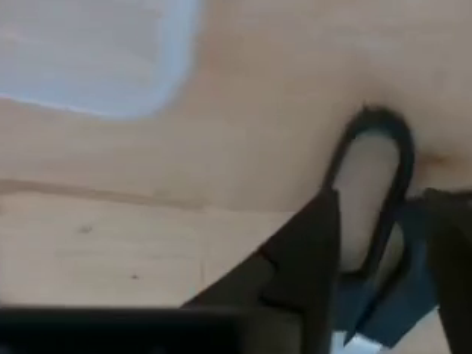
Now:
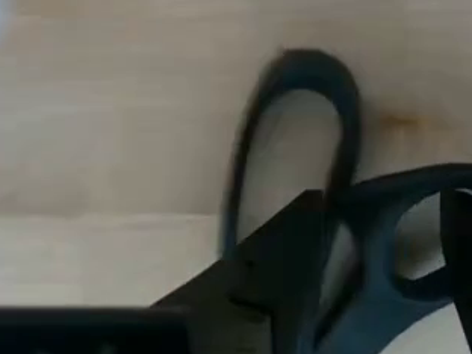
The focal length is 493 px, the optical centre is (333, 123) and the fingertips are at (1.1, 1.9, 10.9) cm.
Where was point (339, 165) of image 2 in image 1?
[395, 186]
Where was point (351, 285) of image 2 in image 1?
[396, 272]
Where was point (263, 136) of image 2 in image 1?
[347, 162]
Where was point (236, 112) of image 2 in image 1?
[329, 144]
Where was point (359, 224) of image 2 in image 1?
[410, 225]
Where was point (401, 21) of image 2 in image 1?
[445, 93]
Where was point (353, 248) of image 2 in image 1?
[403, 244]
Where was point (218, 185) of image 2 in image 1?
[312, 193]
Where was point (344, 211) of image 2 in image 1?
[396, 217]
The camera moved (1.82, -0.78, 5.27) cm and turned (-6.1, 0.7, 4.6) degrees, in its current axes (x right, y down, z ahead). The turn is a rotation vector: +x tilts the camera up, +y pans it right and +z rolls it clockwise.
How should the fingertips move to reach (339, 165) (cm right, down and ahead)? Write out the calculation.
Same point in image 1: (395, 186)
Lens distortion: small
With the camera's turn undone = (395, 186) rotated by (6.1, -0.7, -4.6) degrees = (391, 128)
Disparity in x = 391 - 339 = 52 px
Pixels from centre = 391 - 333 = 58 px
Depth = (focal length × move right - pixels from centre × move ahead) / disparity = (493 × 1.82 - 58 × 5.27) / 52 = (897.26 - 305.66) / 52 = 591.6 / 52 = 11.4 cm
Right of the camera = (x - centre x) × depth / focal length = (339 - 333) × 11.4 / 493 = 0.1 cm
Down from the camera = (y - centre y) × depth / focal length = (165 - 123) × 11.4 / 493 = 1.0 cm
Offset = (right, down, depth) - fingertips = (0.1, 1.0, 11.4) - (1.1, 1.9, 10.9) = (-1.0, -0.9, 0.5) cm
Between the fingers? maybe
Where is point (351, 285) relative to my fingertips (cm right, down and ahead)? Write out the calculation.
Same point in image 1: (396, 272)
Lens distortion: small
With the camera's turn undone = (396, 272) rotated by (6.1, -0.7, -4.6) degrees = (398, 211)
Disparity in y = 211 - 285 = -74 px
Pixels from centre = 211 - 123 = 88 px
Depth = (focal length × move down - pixels from centre × move ahead) / disparity = (493 × (-0.78) - 88 × 5.27) / (-74) = (-384.54 - 463.76) / (-74) = -848.3 / (-74) = 11.5 cm
Right of the camera = (x - centre x) × depth / focal length = (351 - 333) × 11.5 / 493 = 0.4 cm
Down from the camera = (y - centre y) × depth / focal length = (285 - 123) × 11.5 / 493 = 3.8 cm
Offset = (right, down, depth) - fingertips = (0.4, 3.8, 11.5) - (1.1, 1.9, 10.9) = (-0.7, 1.9, 0.6) cm
Between the fingers? no
